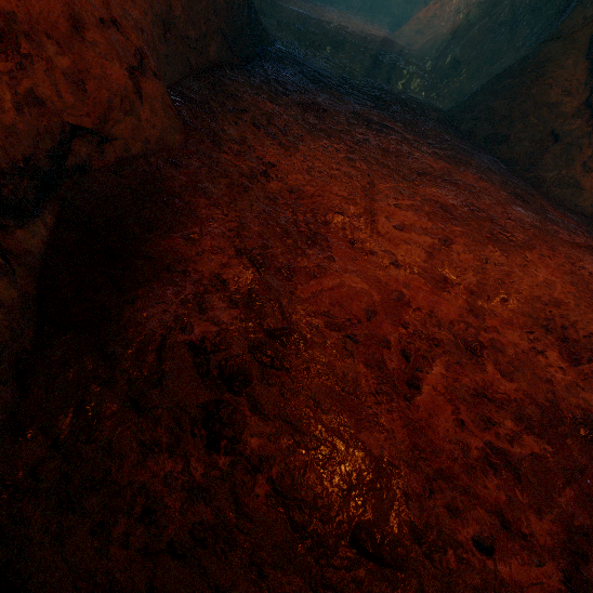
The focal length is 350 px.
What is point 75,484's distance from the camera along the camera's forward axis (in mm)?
1022

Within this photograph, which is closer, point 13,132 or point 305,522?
point 305,522

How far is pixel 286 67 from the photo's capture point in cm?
488

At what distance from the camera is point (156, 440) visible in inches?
46.3

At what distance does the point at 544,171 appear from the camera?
14.7 ft

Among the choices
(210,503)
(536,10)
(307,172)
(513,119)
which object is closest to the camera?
(210,503)

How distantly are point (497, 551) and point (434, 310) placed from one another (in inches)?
46.7

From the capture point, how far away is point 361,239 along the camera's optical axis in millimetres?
2431

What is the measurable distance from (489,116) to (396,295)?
175 inches

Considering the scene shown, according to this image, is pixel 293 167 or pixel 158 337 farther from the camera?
pixel 293 167

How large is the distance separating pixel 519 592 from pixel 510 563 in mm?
79

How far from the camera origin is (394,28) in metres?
13.3

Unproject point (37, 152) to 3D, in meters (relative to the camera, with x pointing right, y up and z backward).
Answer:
(-1.25, 0.70, -1.60)

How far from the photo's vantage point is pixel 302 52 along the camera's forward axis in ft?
19.7

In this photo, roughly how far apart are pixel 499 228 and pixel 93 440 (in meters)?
3.21

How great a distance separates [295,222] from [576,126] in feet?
14.1

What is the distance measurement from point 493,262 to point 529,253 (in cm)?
43

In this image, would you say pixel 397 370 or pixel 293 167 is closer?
pixel 397 370

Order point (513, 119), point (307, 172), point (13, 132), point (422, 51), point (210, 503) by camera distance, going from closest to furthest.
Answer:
point (210, 503) < point (13, 132) < point (307, 172) < point (513, 119) < point (422, 51)

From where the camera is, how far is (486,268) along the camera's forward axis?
256 cm

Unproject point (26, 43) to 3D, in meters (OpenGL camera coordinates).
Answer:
(-1.24, 1.16, -1.50)

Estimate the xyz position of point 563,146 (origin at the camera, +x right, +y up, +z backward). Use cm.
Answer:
(328, 186, -442)

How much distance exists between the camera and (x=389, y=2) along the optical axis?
47.0 ft
